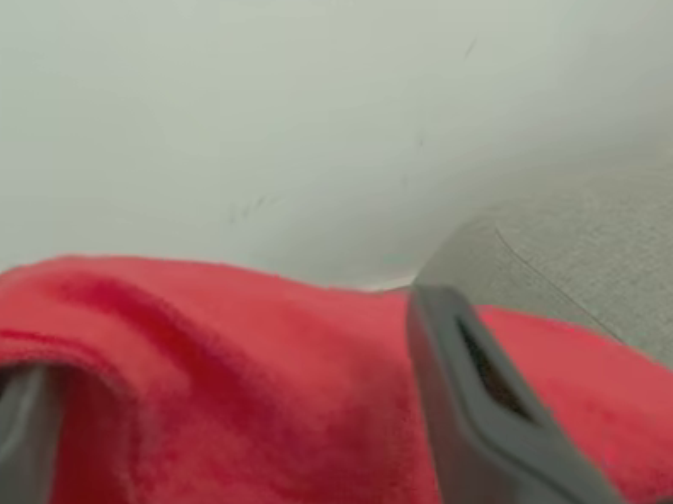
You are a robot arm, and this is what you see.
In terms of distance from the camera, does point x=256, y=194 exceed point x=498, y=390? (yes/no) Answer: Yes.
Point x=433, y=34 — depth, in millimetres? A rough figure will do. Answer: 814 millimeters.
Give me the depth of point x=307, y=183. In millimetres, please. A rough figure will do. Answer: 836 millimeters.
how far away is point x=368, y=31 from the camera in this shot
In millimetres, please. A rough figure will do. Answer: 768 millimeters.
